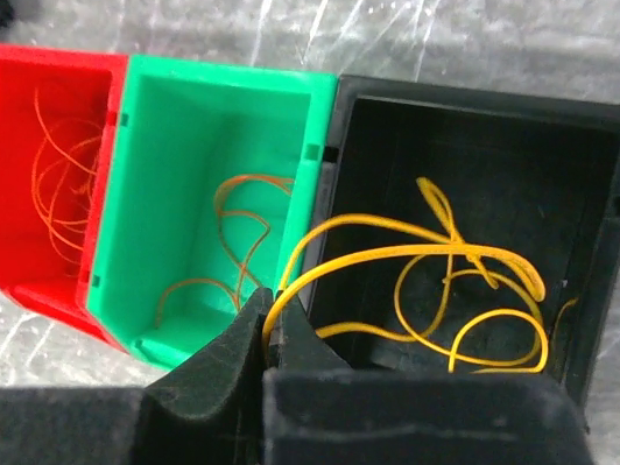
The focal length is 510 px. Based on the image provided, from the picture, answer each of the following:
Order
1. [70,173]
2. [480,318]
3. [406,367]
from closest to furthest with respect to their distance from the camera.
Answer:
[480,318], [406,367], [70,173]

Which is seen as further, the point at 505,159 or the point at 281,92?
the point at 505,159

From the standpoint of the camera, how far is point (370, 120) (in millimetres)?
235

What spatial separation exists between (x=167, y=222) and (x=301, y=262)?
0.119m

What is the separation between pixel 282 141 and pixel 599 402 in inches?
8.72

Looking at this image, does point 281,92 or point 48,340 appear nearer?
point 281,92

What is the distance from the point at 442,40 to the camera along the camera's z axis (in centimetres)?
28.1

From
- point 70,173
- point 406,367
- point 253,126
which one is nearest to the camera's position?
point 406,367

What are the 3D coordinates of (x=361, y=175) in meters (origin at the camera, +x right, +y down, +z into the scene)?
(0.025, -0.027, 0.244)

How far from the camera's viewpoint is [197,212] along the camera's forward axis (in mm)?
334

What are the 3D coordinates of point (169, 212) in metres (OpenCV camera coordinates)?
(-0.086, -0.012, 0.308)

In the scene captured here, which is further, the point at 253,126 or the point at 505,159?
the point at 253,126

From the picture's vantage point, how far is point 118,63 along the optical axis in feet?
0.890

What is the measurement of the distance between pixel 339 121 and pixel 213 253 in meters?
0.150

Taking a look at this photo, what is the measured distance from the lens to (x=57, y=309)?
13.63 inches

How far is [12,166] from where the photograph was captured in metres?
0.334

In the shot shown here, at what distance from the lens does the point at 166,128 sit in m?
0.289

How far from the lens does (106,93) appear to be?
1.097 ft

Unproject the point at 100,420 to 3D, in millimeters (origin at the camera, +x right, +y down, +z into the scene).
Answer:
(-13, 12, 32)

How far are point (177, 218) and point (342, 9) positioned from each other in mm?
162

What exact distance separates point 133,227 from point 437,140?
17.4cm

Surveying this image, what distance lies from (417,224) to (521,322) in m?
0.072

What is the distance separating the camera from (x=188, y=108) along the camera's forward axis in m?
0.303
